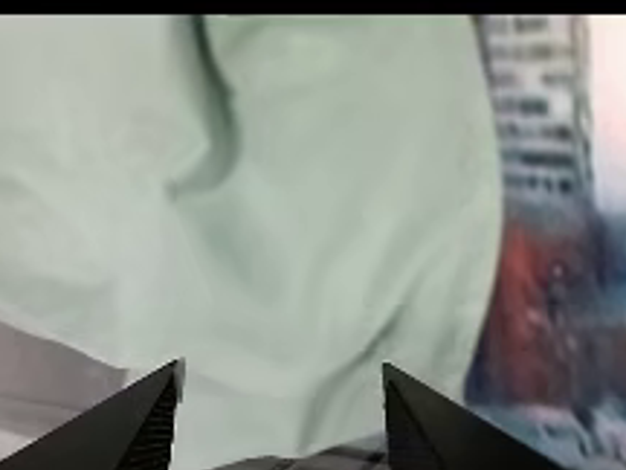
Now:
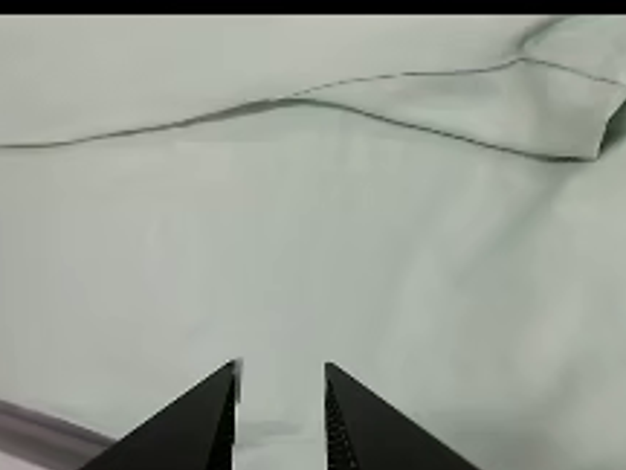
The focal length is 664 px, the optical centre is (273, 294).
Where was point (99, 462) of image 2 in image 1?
on the gripper
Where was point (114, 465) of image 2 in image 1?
on the gripper
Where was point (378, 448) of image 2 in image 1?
on the gripper
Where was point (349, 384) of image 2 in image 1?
on the gripper
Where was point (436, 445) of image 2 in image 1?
on the gripper
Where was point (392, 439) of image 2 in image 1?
on the gripper
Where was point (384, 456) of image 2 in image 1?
on the gripper
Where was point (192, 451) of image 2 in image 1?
on the gripper
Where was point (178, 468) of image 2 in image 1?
on the gripper
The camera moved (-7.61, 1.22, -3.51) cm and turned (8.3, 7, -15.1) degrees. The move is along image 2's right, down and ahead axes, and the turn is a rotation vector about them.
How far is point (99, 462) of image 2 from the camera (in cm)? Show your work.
Same point in image 1: it moves with the camera, so can't triangulate
Depth by eye ≈ 13.1 cm
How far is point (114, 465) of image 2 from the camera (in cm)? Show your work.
Same point in image 1: it moves with the camera, so can't triangulate
Depth by eye ≈ 13.0 cm
